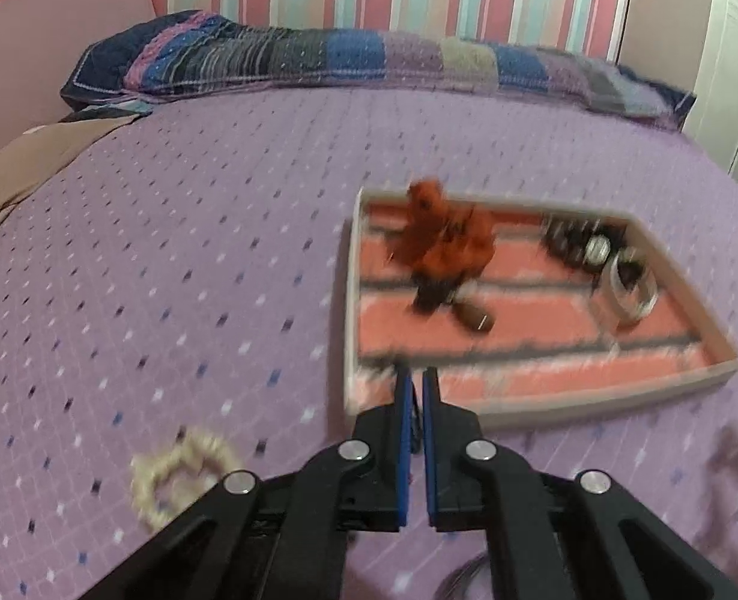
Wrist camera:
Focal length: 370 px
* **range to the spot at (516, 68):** 86 centimeters.
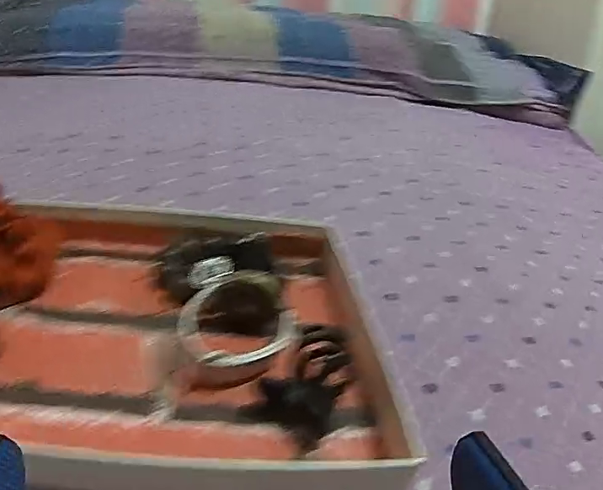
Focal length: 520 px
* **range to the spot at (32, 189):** 47 centimeters.
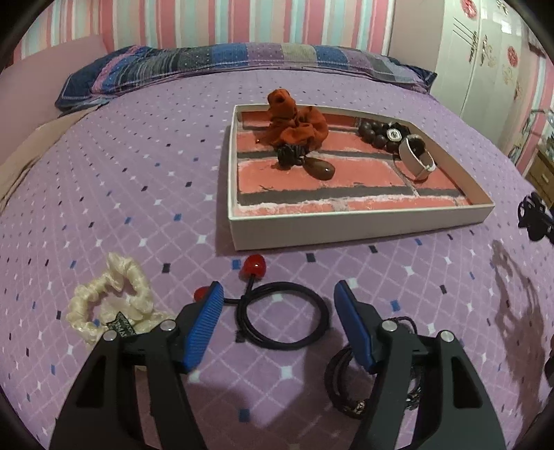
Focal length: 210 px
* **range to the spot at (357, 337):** 7 centimeters.
